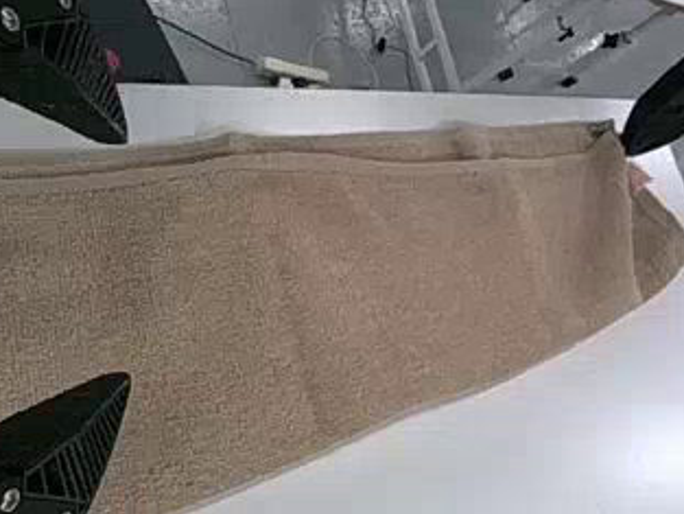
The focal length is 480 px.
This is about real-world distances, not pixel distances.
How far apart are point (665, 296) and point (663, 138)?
0.483 feet

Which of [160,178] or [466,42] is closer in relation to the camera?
[160,178]

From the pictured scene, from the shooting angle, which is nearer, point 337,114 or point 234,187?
point 234,187

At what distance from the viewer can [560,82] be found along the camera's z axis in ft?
4.28

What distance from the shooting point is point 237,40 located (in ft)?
4.09

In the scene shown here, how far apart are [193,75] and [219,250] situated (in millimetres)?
1061

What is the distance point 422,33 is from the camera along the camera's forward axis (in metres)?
1.62

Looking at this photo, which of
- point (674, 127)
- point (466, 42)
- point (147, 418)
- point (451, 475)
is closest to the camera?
point (147, 418)

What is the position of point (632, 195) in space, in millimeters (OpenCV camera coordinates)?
(272, -58, 459)

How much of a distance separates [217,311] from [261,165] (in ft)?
0.29

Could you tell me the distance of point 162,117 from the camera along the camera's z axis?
0.25 meters

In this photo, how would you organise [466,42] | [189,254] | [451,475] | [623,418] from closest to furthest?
1. [189,254]
2. [451,475]
3. [623,418]
4. [466,42]

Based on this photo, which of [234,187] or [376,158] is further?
[376,158]

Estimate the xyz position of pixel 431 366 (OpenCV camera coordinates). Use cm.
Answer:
(5.4, 6.7, 29.6)

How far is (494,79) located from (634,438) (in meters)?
1.00

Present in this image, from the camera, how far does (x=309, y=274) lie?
26.8 cm

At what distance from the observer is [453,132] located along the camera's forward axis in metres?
0.37

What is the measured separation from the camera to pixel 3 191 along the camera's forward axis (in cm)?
19.9

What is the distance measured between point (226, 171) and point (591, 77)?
2355 mm

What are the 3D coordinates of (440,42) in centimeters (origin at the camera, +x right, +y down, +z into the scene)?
(26.9, -59.3, 132.2)

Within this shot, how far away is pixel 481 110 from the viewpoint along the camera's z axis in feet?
1.30

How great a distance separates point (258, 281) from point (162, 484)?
0.10 m

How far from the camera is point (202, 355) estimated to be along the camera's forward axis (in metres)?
0.23
